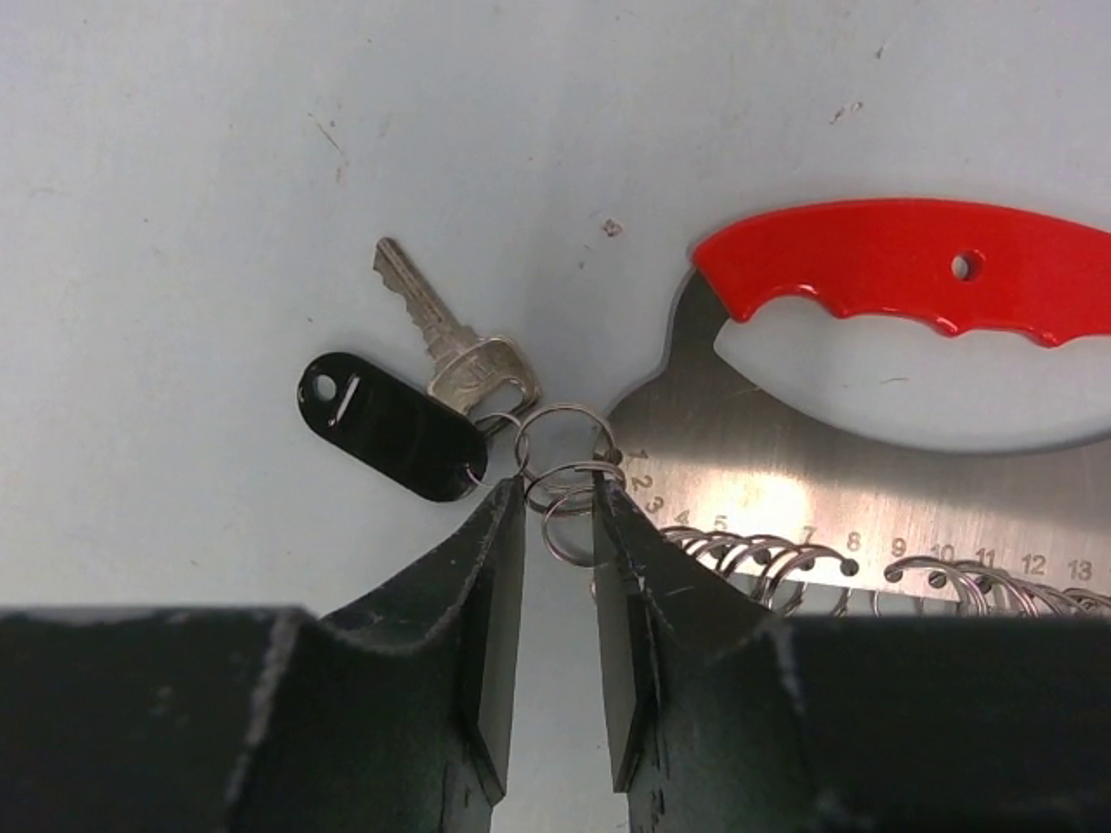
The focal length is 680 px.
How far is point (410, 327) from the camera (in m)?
0.160
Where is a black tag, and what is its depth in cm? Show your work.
Position in the image: (391, 426)
Edge pixels: (302, 376), (480, 477)
Span in the image = √((480 - 302)² + (477 - 376)²) = 205 px
Physical span ≈ 4.8 cm
Depth = focal length · physical span / span in the image = 680 · 4.8 / 205 = 15.9 cm
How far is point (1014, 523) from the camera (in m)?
0.156
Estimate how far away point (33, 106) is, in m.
0.161
